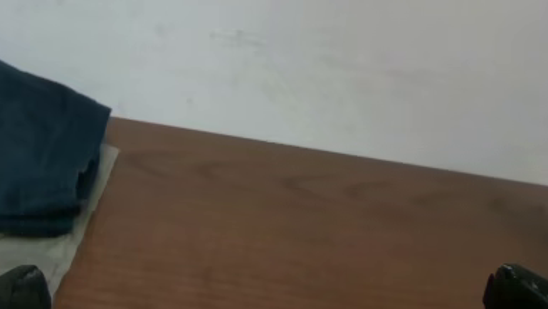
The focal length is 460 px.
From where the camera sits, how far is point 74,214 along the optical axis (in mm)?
421

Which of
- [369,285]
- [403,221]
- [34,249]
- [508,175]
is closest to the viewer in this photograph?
[34,249]

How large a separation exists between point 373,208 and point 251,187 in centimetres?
16.2

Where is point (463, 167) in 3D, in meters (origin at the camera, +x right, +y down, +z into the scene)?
(0.302, 0.020, 0.741)

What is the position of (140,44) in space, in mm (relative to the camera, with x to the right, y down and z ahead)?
(-172, -141, 585)

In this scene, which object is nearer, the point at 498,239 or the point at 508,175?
the point at 498,239

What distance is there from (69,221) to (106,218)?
4.8 cm

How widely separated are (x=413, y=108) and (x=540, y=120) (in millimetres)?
209

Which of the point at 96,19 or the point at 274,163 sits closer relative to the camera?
the point at 96,19

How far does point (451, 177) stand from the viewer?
73.4 centimetres

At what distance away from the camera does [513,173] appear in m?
0.758

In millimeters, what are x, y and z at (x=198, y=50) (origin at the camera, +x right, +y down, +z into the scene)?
(-99, -136, 597)

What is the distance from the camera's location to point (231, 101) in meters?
0.641

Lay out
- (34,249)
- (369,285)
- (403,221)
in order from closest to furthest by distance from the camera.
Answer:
(34,249), (369,285), (403,221)

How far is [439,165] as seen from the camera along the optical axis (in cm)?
73.7

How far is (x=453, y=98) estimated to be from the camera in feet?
2.212

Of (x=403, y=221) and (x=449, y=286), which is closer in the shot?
(x=449, y=286)

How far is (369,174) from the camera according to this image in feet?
2.221

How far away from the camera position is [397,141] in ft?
2.308

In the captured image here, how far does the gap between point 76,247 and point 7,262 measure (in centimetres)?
5.6

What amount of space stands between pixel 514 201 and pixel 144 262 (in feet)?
1.881

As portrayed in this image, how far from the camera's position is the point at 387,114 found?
2.218 ft

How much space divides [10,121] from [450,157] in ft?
1.990
